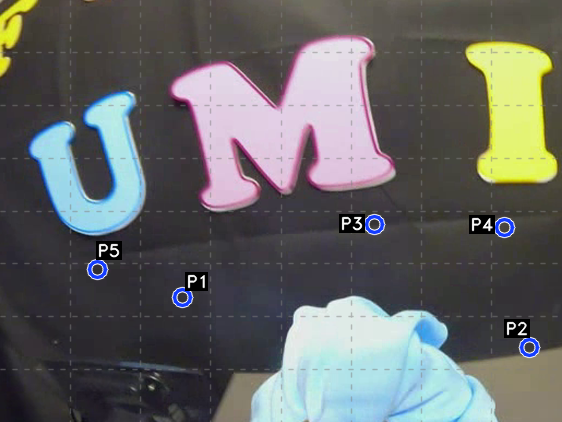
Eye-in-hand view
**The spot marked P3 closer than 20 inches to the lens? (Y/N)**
N.

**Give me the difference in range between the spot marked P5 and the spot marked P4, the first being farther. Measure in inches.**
8.2 inches.

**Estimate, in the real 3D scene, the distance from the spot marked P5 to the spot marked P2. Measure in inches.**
41.4 inches.

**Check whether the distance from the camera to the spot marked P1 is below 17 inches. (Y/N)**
N.

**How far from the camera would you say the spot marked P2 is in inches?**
24.6 inches.

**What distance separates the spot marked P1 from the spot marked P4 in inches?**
26.8 inches.

